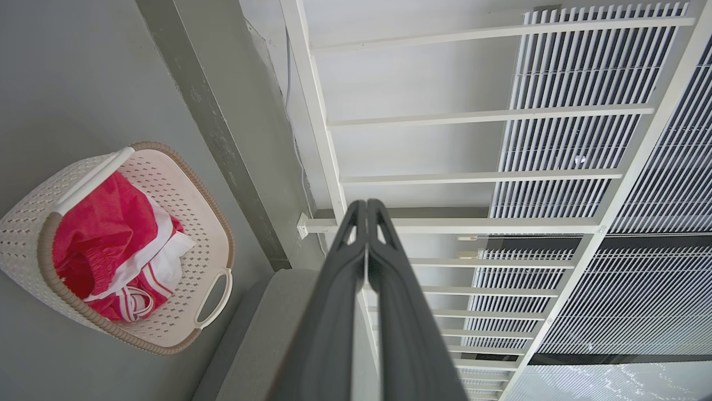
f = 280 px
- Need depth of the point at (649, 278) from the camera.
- The depth of the point at (649, 278) is 1.049 m.
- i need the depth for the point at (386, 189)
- The depth at the point at (386, 189) is 1.161 m.
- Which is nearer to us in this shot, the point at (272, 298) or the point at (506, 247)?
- Between the point at (272, 298) and the point at (506, 247), the one closer to the camera is the point at (272, 298).
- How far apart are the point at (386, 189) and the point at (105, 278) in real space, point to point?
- The vector from the point at (386, 189) to the point at (105, 278) has a length of 0.931 m.
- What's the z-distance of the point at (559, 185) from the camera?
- From the look of it, the point at (559, 185) is 0.827 m from the camera.
